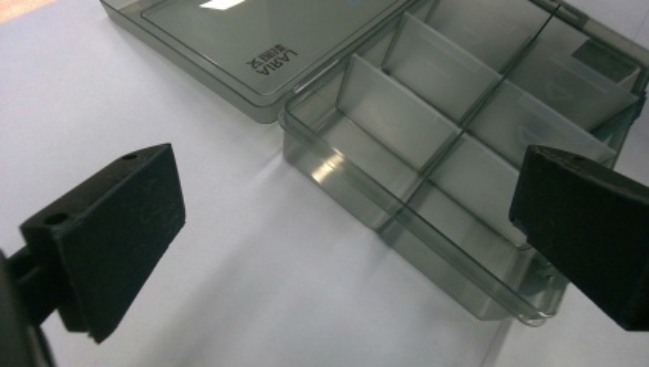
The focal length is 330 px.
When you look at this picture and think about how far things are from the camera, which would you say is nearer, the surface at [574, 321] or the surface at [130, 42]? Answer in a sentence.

Out of the surface at [574, 321] and the surface at [130, 42], closest to the camera is the surface at [574, 321].

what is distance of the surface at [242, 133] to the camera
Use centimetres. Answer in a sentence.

The camera is separated from the surface at [242, 133] by 17.9 cm.

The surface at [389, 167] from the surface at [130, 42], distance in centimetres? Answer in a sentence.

The distance of the surface at [389, 167] from the surface at [130, 42] is about 16.7 cm.

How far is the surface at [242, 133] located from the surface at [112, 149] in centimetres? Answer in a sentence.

Measured in 3D, the distance from the surface at [242, 133] to the surface at [112, 149] is 6.4 cm.

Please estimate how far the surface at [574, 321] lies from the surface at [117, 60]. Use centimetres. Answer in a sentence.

The distance from the surface at [574, 321] to the surface at [117, 60] is 27.8 cm.

